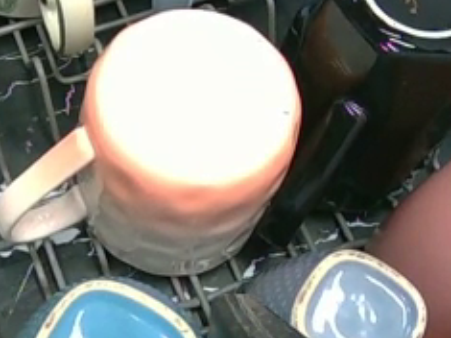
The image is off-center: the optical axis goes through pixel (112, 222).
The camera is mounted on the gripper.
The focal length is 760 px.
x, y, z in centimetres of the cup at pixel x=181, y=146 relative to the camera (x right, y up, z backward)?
(2.4, 2.7, -26.8)
